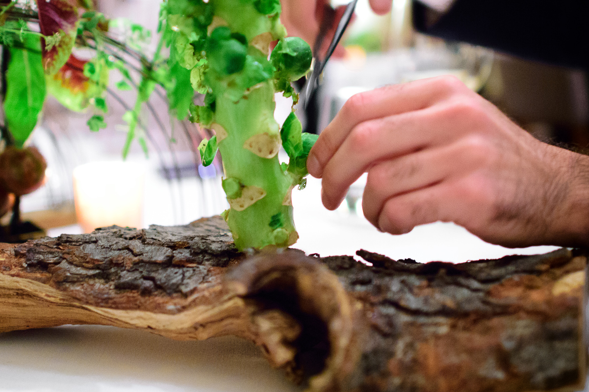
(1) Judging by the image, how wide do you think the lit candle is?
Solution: Around 2.4 inches across.
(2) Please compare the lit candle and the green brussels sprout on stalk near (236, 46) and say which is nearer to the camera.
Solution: The green brussels sprout on stalk is the nearer one.
